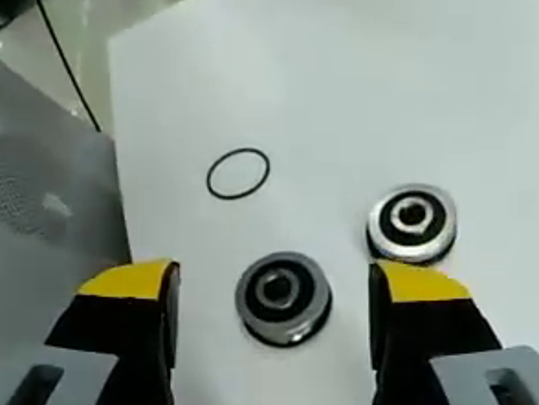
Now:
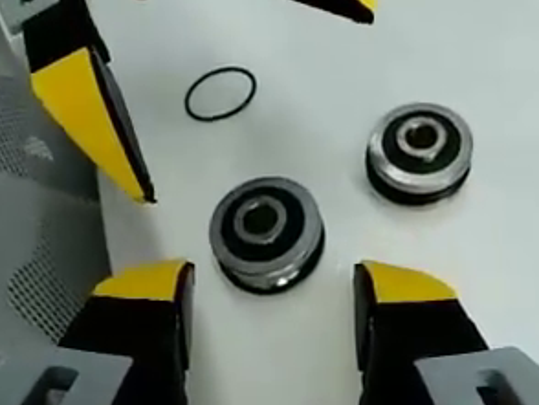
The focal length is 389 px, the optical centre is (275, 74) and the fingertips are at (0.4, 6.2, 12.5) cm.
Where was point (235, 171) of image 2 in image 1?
[254, 244]
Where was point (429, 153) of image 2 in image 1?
[419, 228]
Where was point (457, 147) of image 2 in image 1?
[442, 221]
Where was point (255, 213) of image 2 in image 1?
[274, 283]
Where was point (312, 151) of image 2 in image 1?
[319, 224]
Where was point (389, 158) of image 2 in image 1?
[385, 234]
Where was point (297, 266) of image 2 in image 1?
[310, 324]
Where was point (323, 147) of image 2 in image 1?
[328, 221]
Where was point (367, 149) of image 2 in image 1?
[366, 224]
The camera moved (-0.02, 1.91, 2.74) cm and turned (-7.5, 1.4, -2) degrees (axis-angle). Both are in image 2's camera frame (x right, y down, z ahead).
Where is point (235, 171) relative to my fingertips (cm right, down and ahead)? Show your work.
In image 1: (254, 244)
Lens distortion: too large to triangulate
Estimated depth ≈ 17.6 cm
Right of the camera = (x - centre x) × depth / focal length = (235 - 275) × 17.6 / 389 = -1.8 cm
Down from the camera = (y - centre y) × depth / focal length = (171 - 74) × 17.6 / 389 = 4.4 cm
From the fingertips = (right, down, depth) - fingertips = (-1.8, 4.4, 17.6) - (0.4, 6.2, 12.5) = (-2.2, -1.8, 5.1) cm
If I closed now, would that point be between the fingertips? no
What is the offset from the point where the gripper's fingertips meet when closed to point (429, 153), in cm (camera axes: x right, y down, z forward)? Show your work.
In image 1: (419, 228)
Lens distortion: too large to triangulate
Estimated depth ≈ 13.4 cm
Right of the camera ≈ 5.7 cm
Down from the camera ≈ 2.9 cm
From the fingertips = (right, down, depth) - fingertips = (5.7, 2.9, 13.4) - (0.4, 6.2, 12.5) = (5.3, -3.3, 0.9) cm
If I closed now, would that point be between the fingertips? no
